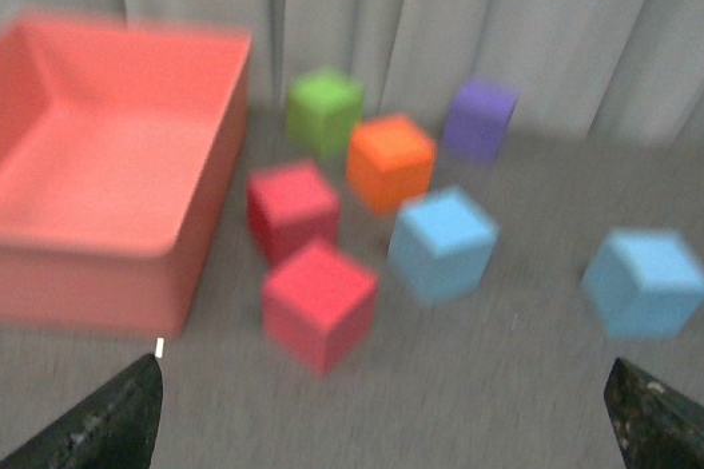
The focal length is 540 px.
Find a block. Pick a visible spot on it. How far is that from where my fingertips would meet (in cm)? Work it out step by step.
Where the fingertips would meet: pixel (384, 370), depth ≈ 10.2 cm
Block: pixel (445, 235), depth ≈ 41.1 cm
Forward = object depth - fingertip depth = 41.1 - 10.2 = 30.9 cm
Right of the fingertips ≈ 7.8 cm
Down from the fingertips ≈ -4.8 cm
Total distance = √(forward² + right² + down²) = √(30.9² + 7.8² + (-4.8)²) = 32.2 cm
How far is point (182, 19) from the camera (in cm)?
58.6
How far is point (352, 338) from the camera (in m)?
0.372
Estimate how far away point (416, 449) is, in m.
0.335
